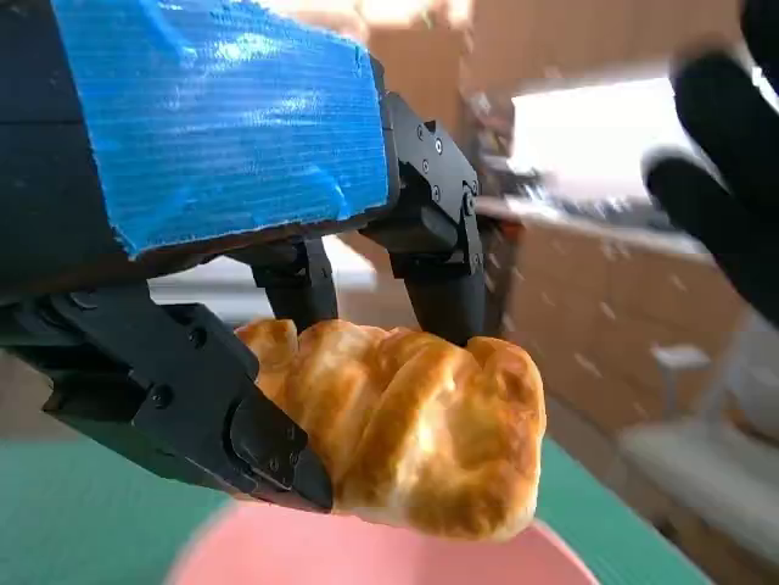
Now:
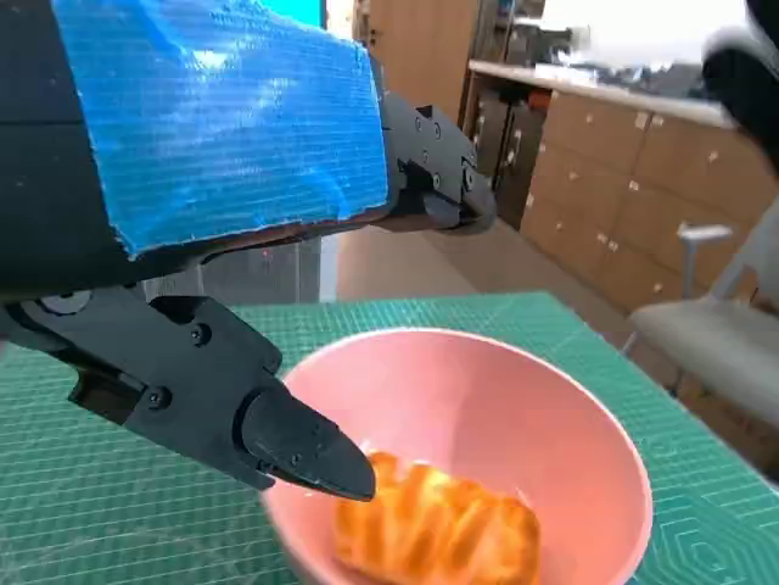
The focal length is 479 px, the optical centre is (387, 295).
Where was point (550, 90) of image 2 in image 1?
[521, 222]
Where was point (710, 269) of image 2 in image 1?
[691, 393]
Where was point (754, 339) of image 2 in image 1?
[746, 467]
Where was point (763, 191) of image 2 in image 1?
[726, 312]
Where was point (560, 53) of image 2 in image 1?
[528, 190]
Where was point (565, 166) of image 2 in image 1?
[540, 292]
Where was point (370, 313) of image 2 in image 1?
hidden
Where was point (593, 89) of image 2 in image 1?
[561, 222]
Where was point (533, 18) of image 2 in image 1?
[502, 156]
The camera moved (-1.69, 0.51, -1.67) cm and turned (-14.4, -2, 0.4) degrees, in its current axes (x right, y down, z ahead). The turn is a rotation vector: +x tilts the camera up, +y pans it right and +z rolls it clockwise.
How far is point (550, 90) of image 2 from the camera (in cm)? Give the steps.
In image 1: (521, 222)
Lens distortion: small
With the camera's turn undone = (521, 222) rotated by (14.4, 2, -0.4) degrees = (549, 88)
Shift in y = 88 - 90 = -2 px, too small to triangulate
Estimated depth ≈ 236.3 cm
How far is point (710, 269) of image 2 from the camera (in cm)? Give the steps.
In image 1: (691, 393)
Lens distortion: small
With the camera's turn undone = (691, 393) rotated by (14.4, 2, -0.4) degrees = (709, 270)
Shift in x = 709 - 710 = -1 px, too small to triangulate
Estimated depth ≈ 152.4 cm
